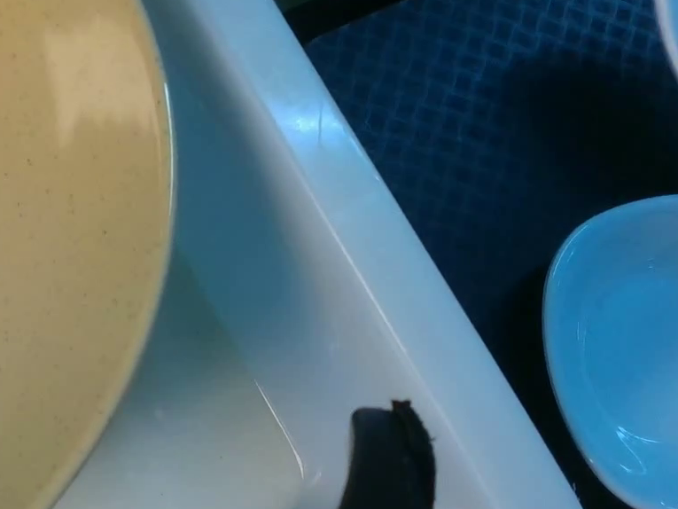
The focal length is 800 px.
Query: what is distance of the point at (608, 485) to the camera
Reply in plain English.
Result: Along the camera's viewing axis, the point at (608, 485) is 308 mm out.
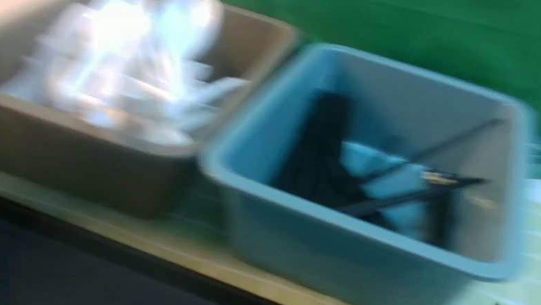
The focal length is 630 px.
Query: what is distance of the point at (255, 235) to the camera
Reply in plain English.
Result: Along the camera's viewing axis, the point at (255, 235) is 455 mm out.
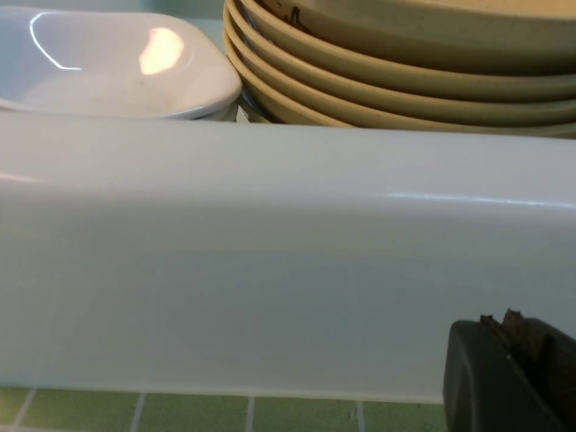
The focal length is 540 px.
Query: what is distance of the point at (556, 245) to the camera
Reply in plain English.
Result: Along the camera's viewing axis, the point at (556, 245) is 152 mm out.
